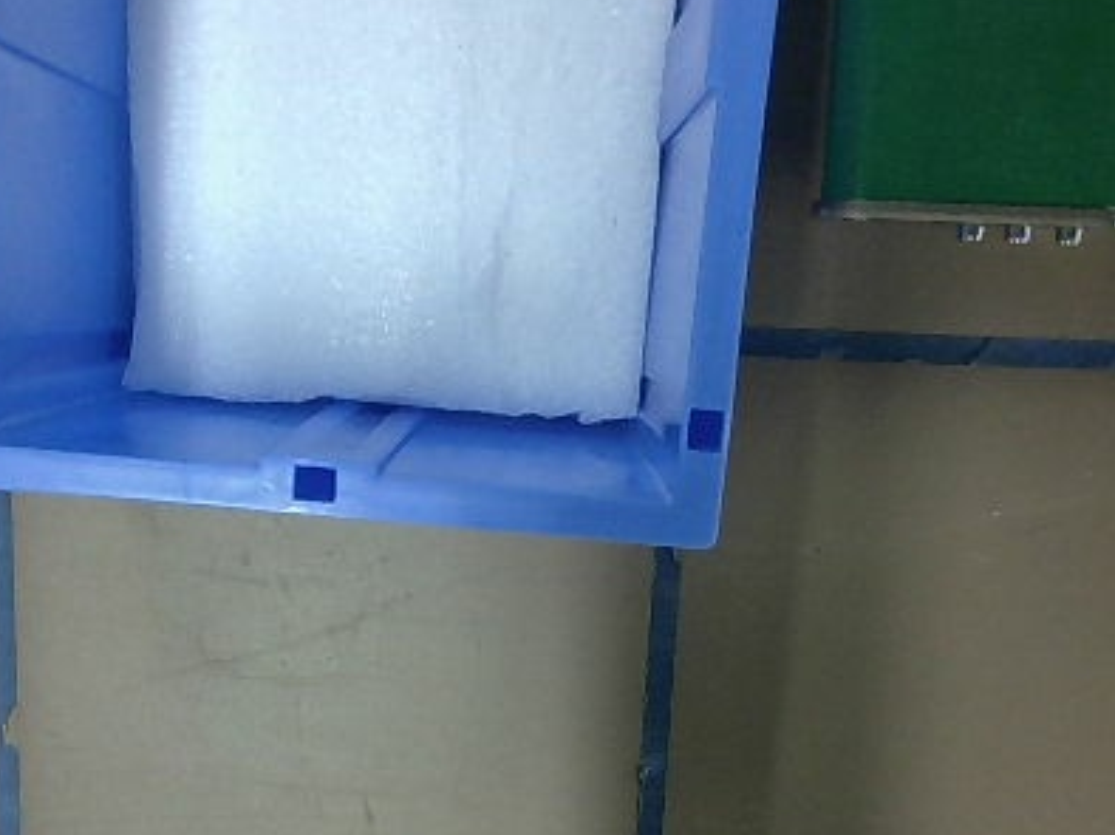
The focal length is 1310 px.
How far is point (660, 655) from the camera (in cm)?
47.2
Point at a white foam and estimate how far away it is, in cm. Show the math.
Position in the image: (400, 60)
Edge pixels: (134, 114), (654, 142)
Size in the image = √((654 − 134)² + (142 − 114)²) = 521 px
Real size ≈ 16.1 cm
Depth = focal length × real size ÷ size in the image = 1310 × 16.1 ÷ 521 = 40.5 cm
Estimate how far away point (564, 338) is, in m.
0.418
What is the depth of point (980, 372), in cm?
45.2
